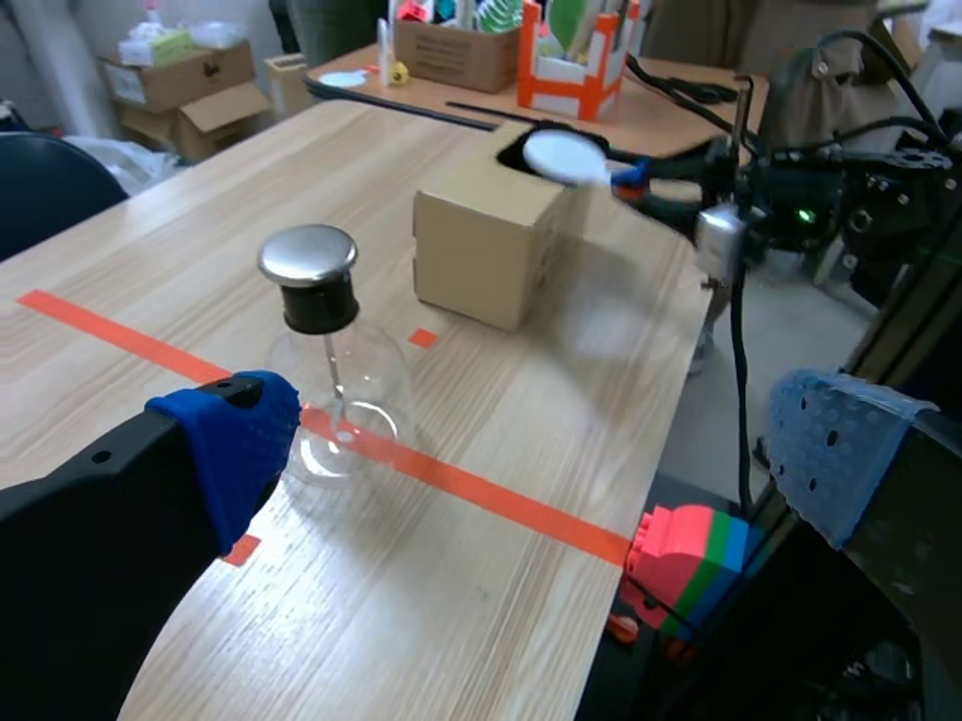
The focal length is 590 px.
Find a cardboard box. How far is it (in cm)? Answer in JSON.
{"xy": [496, 226], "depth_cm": 43.9}
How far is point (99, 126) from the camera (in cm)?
206.8
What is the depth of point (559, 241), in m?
0.52
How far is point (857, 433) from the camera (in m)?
0.09
